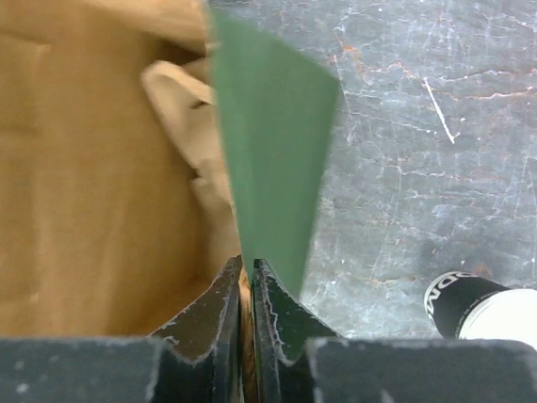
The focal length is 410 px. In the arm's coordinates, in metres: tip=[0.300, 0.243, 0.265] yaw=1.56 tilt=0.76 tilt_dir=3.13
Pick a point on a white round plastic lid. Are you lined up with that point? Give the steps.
White round plastic lid: pixel (521, 315)
Spot straight below the gripper: (249, 203)
Error right in the image ≈ 0.205 m
Error up in the image ≈ -0.075 m
Image right, in the arm's axes = (cos(yaw), sin(yaw)) = (cos(1.56), sin(1.56)) = (0.011, 1.000)
Image up, in the arm's axes = (-sin(yaw), cos(yaw)) = (-1.000, 0.011)
Move = error right × image right + error up × image up = 0.205 × (0.011, 1.000) + (-0.075) × (-1.000, 0.011) = (0.077, 0.204) m
Goal = tip + move = (0.300, 0.243) + (0.077, 0.204) = (0.377, 0.447) m
Length of the move = √(0.077² + 0.204²) = 0.218 m
Lined up (within 0.02 m)? 0.218 ≥ 0.02, so no
